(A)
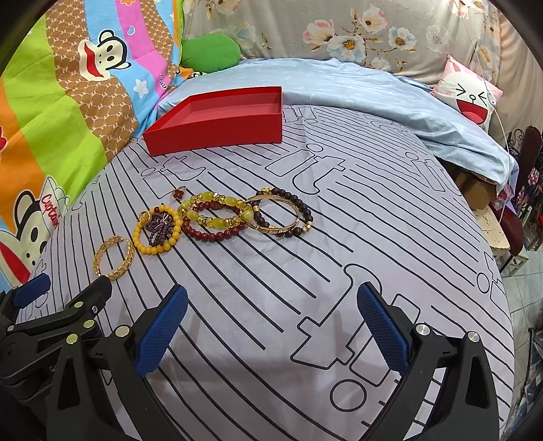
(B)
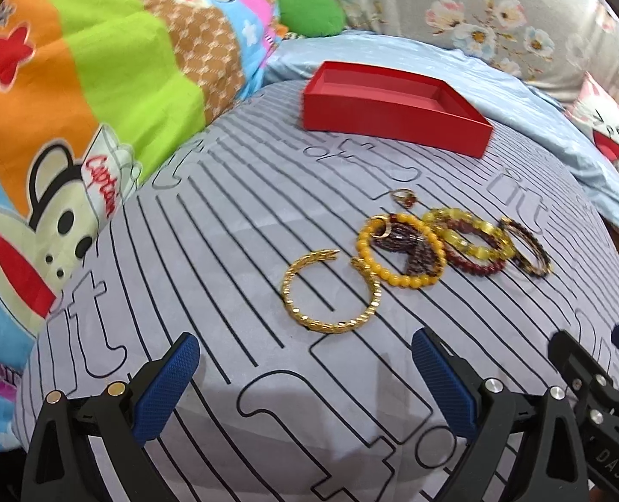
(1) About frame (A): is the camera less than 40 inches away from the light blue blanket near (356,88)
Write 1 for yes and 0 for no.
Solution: 1
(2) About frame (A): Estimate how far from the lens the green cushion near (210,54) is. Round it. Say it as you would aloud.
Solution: Thirty inches
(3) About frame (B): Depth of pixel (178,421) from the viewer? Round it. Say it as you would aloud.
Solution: Four inches
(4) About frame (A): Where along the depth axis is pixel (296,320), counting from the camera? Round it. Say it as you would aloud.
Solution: Six inches
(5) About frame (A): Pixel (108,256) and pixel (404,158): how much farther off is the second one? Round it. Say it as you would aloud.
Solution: Four inches
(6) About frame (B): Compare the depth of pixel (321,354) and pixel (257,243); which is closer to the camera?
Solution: Pixel (321,354)
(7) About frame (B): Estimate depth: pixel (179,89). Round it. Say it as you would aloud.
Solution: Eleven inches
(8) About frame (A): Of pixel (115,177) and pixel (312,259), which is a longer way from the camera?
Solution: Pixel (115,177)
